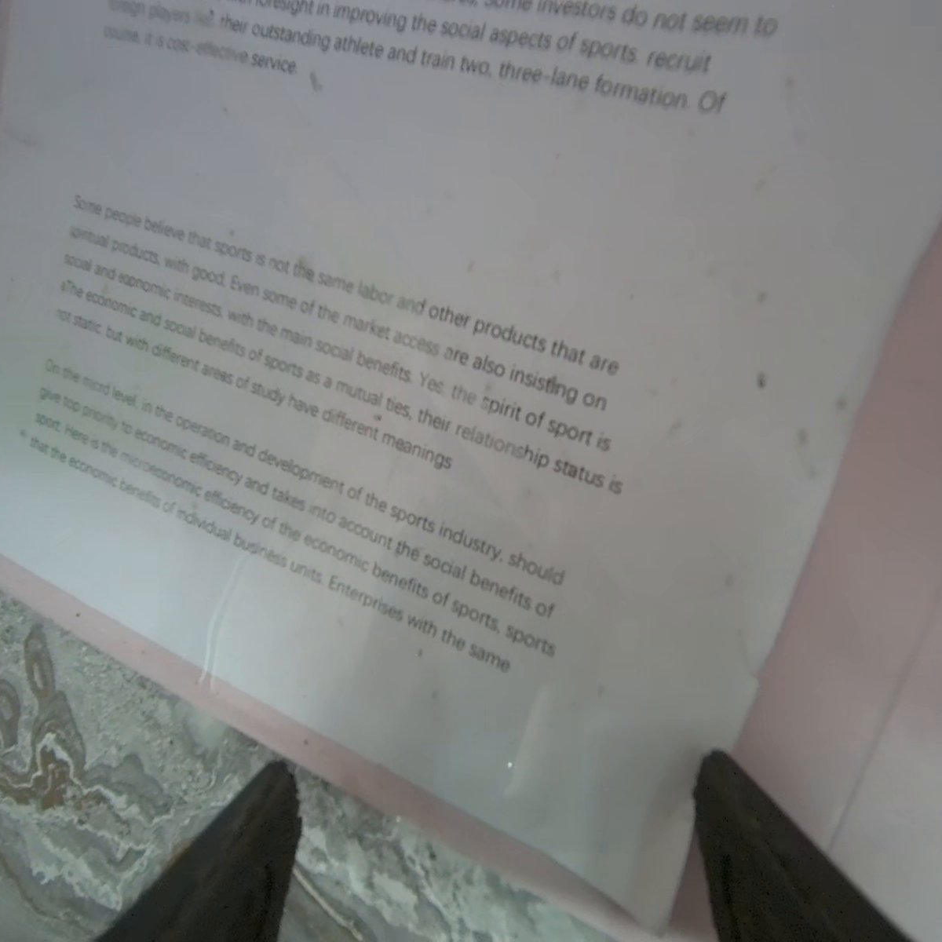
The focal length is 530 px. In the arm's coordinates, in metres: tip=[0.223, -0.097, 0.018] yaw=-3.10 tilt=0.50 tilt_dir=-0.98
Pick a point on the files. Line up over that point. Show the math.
Files: pixel (374, 392)
Where the gripper would land: (505, 754)
Error right in the picture ~ -0.028 m
Error up in the picture ~ 0.068 m
Picture right, in the arm's axes = (cos(yaw), sin(yaw)) = (cos(-3.10), sin(-3.10)) = (-0.999, -0.042)
Picture up, in the arm's axes = (-sin(yaw), cos(yaw)) = (0.042, -0.999)
Move = error right * picture right + error up * picture up = -0.028 * (-0.999, -0.042) + 0.068 * (0.042, -0.999) = (0.031, -0.067) m
Target = tip + move = (0.223, -0.097) + (0.031, -0.067) = (0.254, -0.164) m
Distance to move = sqrt(0.031**2 + (-0.067)**2) = 0.074 m
Lined up to begin with (within 0.02 m)? 0.074 >= 0.02, so no
